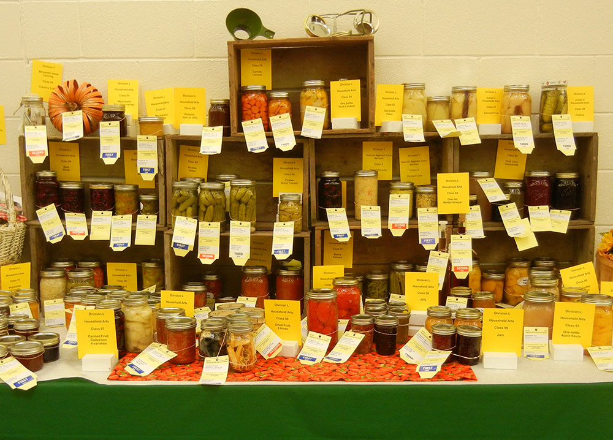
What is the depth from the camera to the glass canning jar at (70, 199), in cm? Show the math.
Edges: (72, 181), (72, 212)
Physical span across the view ≈ 14.7 cm
Apparent span = 212 - 181 = 31 px
Focal length ≈ 530 px
Depth = focal length × physical span / apparent span = 530 × 14.7 / 31 = 251.3 cm
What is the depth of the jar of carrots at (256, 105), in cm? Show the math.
Edges: (261, 85), (265, 131)
Physical span across the view ≈ 20.7 cm
Apparent span = √((265 - 261)² + (131 - 85)²) = 46 px
Depth = focal length × physical span / apparent span = 530 × 20.7 / 46 = 238.5 cm
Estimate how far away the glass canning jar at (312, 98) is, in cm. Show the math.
Edges: (322, 80), (323, 129)
Physical span across the view ≈ 21.9 cm
Apparent span = √((323 - 322)² + (129 - 80)²) = 49 px
Depth = focal length × physical span / apparent span = 530 × 21.9 / 49 = 236.9 cm
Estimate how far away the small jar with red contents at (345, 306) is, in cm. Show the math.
Edges: (341, 276), (350, 329)
Physical span across the view ≈ 20.9 cm
Apparent span = √((350 - 341)² + (329 - 276)²) = 54 px
Depth = focal length × physical span / apparent span = 530 × 20.9 / 54 = 205.1 cm
